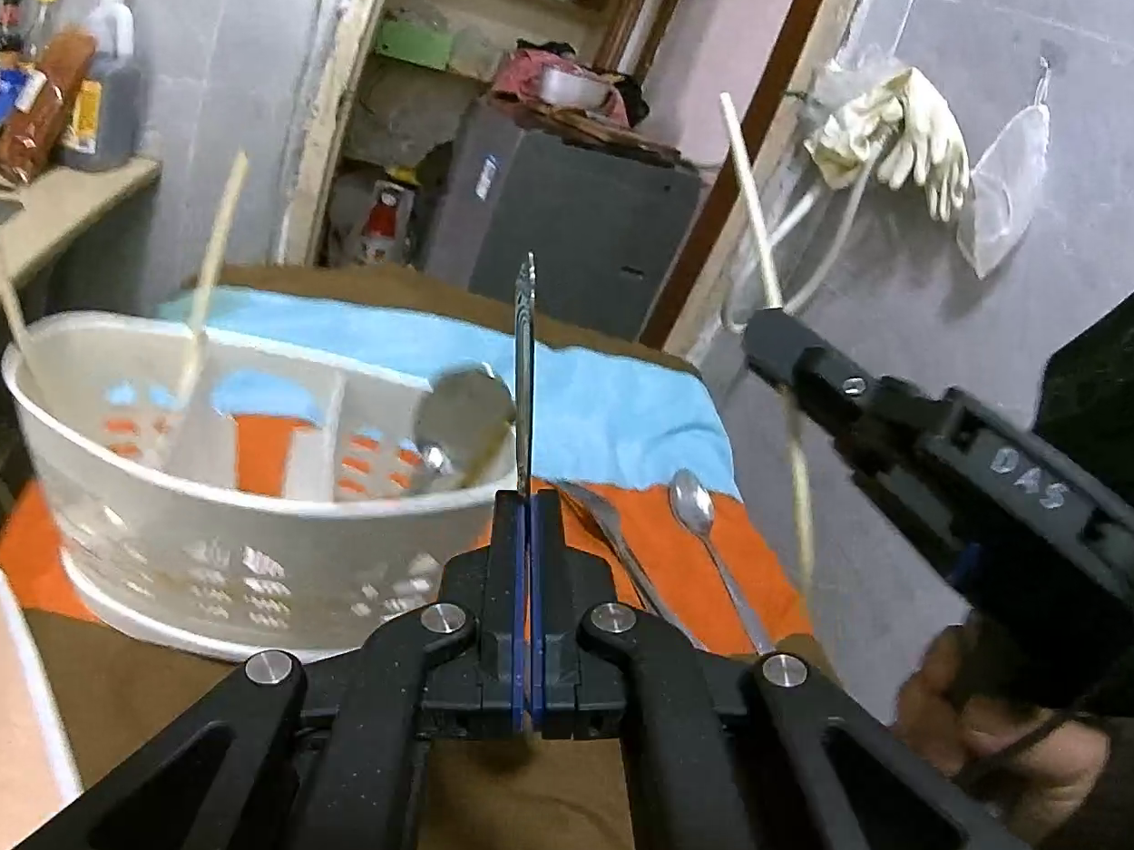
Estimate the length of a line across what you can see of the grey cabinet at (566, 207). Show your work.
Actual span ≈ 39.2 cm
Edges: (538, 297), (589, 136)
Apparent span = √((589 - 538)² + (297 - 136)²) = 169 px
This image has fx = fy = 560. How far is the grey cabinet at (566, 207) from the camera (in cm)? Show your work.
Depth = focal length × actual span / apparent span = 560 × 39.2 / 169 = 129.9 cm
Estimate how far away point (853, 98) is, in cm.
67.3
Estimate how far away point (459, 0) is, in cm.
168.0
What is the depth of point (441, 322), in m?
0.468
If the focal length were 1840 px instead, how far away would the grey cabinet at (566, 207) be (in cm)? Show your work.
Depth = focal length × actual span / apparent span = 1840 × 39.2 / 169 = 426.8 cm
